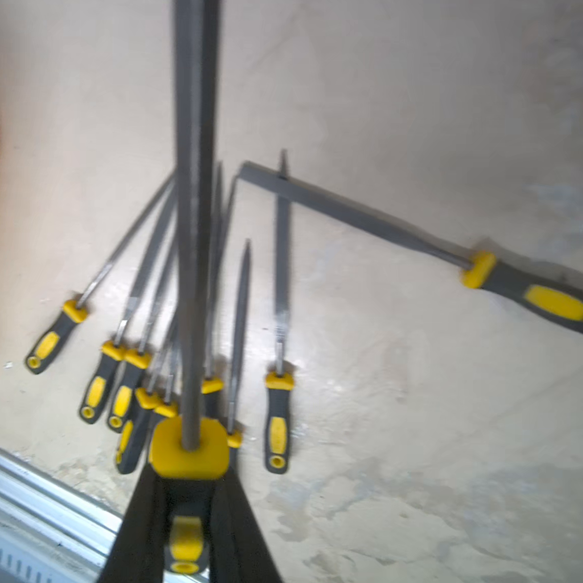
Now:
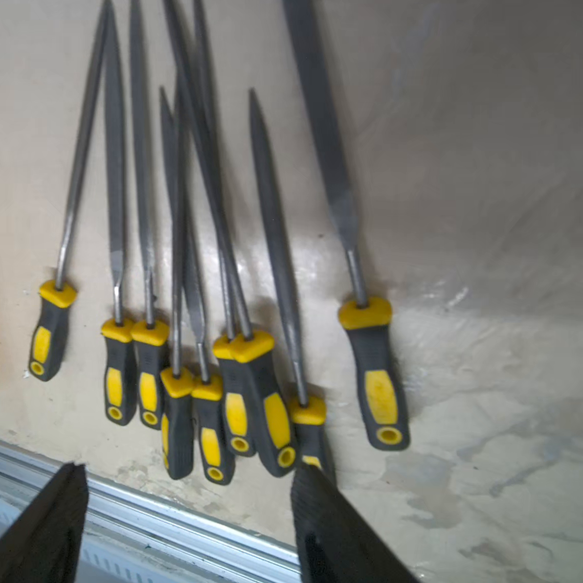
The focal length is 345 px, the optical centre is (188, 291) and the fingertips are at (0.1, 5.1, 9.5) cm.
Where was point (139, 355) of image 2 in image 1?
[124, 372]
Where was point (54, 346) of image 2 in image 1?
[55, 349]
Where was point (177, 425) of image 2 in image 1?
[137, 430]
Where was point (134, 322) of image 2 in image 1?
[127, 348]
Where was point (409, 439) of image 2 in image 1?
[288, 468]
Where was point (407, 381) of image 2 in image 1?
[294, 431]
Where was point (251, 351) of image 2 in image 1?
[207, 387]
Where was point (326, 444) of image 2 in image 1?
[236, 464]
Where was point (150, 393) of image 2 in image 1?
[123, 402]
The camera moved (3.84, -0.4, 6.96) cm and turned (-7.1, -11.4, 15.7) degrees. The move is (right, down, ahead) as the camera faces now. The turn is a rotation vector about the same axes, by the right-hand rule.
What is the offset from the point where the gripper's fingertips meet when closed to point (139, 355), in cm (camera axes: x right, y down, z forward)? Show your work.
In image 1: (124, 372)
Lens distortion: small
With the camera's turn undone = (124, 372) rotated by (7.1, 11.4, -15.7) degrees = (211, 332)
Parallax in x = 211 - 139 = 72 px
Pixels from centre = 211 - 188 = 23 px
Depth = (focal length * move right - pixels from centre * move ahead) / parallax = (345 * 3.84 - 23 * 6.96) / 72 = (1324.8 - 160.08) / 72 = 1164.72 / 72 = 16.2 cm
Right of the camera: about -2.3 cm
Down from the camera: about 2.8 cm
Offset = (right, down, depth) - fingertips = (-2.3, 2.8, 16.2) - (0.1, 5.1, 9.5) = (-2.4, -2.3, 6.7) cm
Between the fingers? no
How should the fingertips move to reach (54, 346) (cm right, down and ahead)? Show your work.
In image 1: (55, 349)
Lens distortion: small
With the camera's turn undone = (55, 349) rotated by (7.1, 11.4, -15.7) degrees = (143, 327)
Parallax in x = 143 - 54 = 89 px
Pixels from centre = 143 - 188 = -45 px
Depth = (focal length * move right - pixels from centre * move ahead) / parallax = (345 * 3.84 - (-45) * 6.96) / 89 = (1324.8 - (-313.2)) / 89 = 1638 / 89 = 18.4 cm
Right of the camera: about -7.1 cm
Down from the camera: about 2.7 cm
Offset = (right, down, depth) - fingertips = (-7.1, 2.7, 18.4) - (0.1, 5.1, 9.5) = (-7.2, -2.4, 8.9) cm
Between the fingers? no
